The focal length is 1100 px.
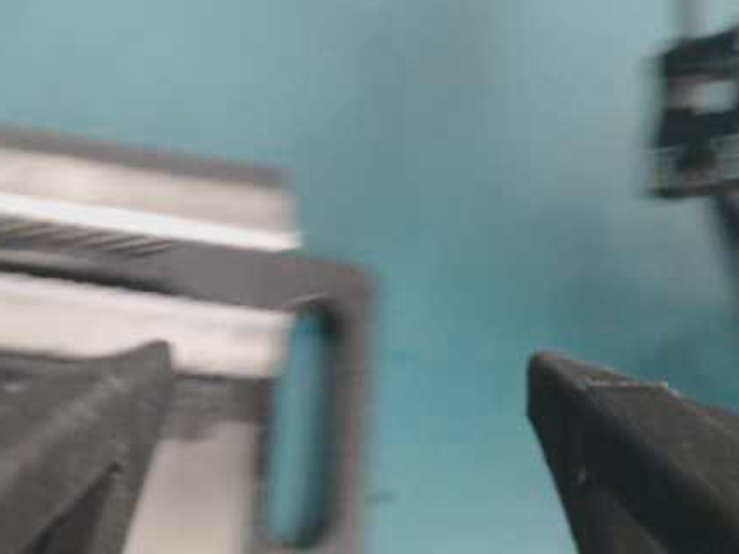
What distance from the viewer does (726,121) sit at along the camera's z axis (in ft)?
0.872

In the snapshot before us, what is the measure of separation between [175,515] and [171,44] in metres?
0.166

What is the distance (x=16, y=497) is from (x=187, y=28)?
0.263 m

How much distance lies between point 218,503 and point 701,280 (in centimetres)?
18.3

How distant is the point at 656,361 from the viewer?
0.338m

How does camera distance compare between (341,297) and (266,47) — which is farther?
(266,47)

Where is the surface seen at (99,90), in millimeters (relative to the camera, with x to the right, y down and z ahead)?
(-83, -57, 338)

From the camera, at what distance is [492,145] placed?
1.193ft

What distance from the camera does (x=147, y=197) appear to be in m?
0.259

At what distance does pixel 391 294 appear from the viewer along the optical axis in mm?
328

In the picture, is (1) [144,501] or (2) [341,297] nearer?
(1) [144,501]

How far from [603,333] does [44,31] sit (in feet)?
0.649

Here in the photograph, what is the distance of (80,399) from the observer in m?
0.136

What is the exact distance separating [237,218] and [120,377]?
112mm

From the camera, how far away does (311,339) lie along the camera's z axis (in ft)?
1.032

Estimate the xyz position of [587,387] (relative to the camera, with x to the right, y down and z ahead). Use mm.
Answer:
(28, 14, 140)

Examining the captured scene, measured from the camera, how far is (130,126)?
334mm

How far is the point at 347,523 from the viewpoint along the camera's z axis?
28.1 centimetres

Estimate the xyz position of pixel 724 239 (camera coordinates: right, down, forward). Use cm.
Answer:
(11.8, -1.3, 36.8)

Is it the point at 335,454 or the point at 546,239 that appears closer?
the point at 335,454

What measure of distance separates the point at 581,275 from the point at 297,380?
100 mm

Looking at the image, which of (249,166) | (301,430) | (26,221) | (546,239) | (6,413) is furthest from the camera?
(546,239)

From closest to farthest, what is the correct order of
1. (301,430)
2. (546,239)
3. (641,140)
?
(301,430) < (546,239) < (641,140)
